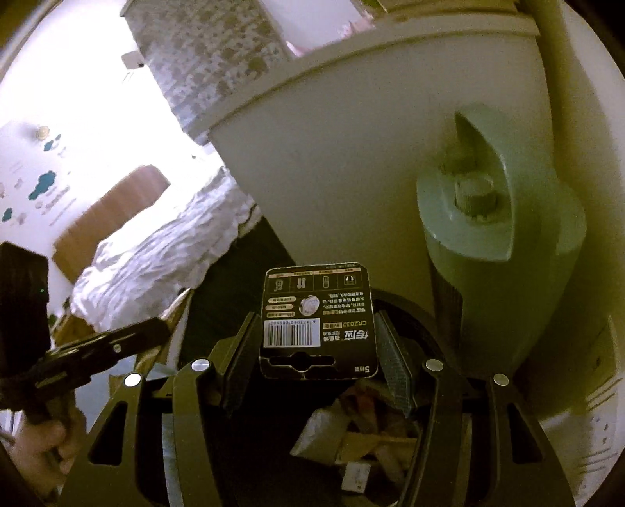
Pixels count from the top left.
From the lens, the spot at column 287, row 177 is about 40.7 cm away.
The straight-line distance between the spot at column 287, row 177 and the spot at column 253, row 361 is 36.3 cm.
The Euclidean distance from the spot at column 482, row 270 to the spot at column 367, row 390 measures 33.8 cm.
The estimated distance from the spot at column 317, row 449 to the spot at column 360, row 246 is 38.6 cm.
